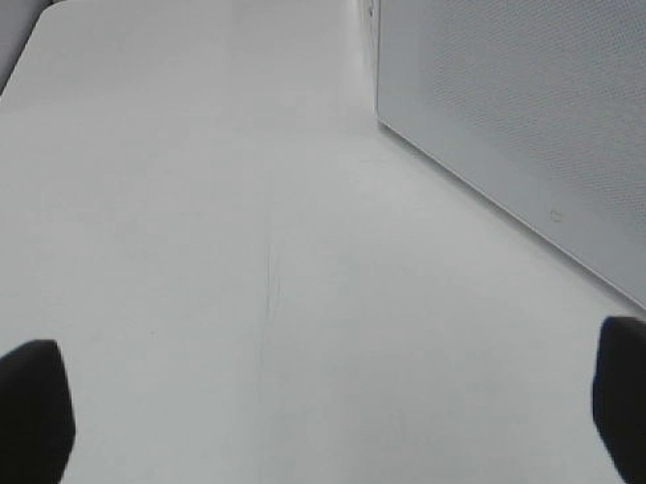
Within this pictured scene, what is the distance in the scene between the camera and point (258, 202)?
0.505 metres

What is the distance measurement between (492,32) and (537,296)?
0.173 meters

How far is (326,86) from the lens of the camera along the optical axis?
23.33 inches

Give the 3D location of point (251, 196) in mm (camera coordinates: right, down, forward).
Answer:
(-56, -35, 510)

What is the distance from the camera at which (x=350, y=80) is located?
0.596 m

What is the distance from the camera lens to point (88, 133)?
22.48 inches

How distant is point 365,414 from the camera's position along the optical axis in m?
0.389

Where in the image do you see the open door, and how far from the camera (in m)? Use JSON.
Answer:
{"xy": [577, 100], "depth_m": 0.371}

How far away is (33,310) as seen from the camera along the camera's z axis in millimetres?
453

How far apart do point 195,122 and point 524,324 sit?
0.324 m

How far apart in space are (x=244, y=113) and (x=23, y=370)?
1.602 ft

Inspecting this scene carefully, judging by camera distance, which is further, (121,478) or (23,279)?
(23,279)

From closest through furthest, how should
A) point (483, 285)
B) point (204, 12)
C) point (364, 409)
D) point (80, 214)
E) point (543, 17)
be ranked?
point (543, 17) → point (364, 409) → point (483, 285) → point (80, 214) → point (204, 12)

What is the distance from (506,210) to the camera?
18.73 inches

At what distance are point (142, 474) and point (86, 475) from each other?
3.1 cm

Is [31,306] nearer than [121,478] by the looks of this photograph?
No

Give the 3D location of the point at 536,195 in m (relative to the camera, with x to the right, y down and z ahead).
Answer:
(0.145, -0.032, 0.442)

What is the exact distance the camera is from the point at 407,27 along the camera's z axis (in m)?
0.457
